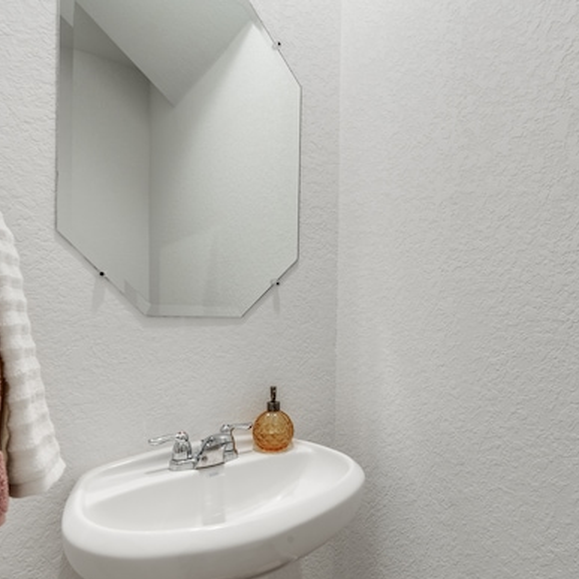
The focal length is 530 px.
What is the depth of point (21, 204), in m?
0.949
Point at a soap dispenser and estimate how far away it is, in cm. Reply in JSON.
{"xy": [273, 427], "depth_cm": 120.2}
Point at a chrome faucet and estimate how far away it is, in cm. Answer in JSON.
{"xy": [207, 448], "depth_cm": 110.0}
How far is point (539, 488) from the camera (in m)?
0.957
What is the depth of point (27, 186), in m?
0.956
